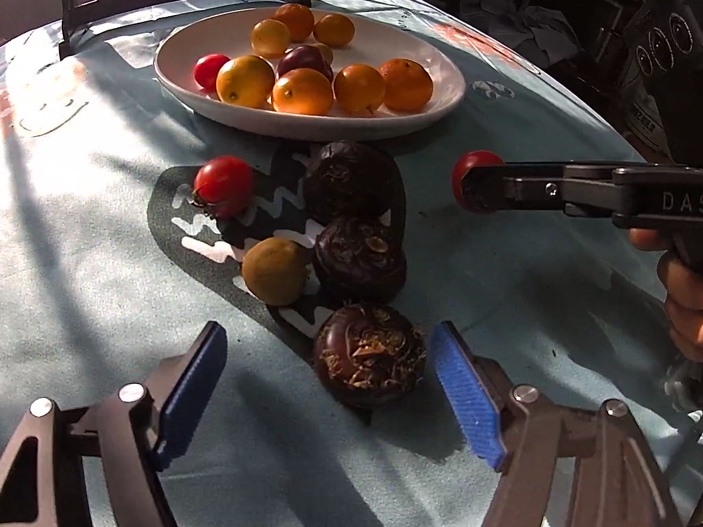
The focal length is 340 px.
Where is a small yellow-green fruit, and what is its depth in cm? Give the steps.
Location: (274, 270)
Edges: (264, 302), (285, 235)
Span in pixels = √((285 - 264)² + (302 - 235)²) = 70 px
Physical span ≈ 2.9 cm
Distance from the camera = focal length × physical span / span in pixels = 340 × 2.9 / 70 = 14.1 cm
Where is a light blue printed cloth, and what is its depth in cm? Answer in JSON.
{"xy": [50, 244], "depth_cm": 14.2}
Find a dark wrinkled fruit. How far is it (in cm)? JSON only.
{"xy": [368, 355], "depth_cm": 11.3}
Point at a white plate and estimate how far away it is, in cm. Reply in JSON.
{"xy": [439, 111], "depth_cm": 19.9}
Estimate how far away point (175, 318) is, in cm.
13.4
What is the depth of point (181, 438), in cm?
6.7
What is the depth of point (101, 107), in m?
0.224
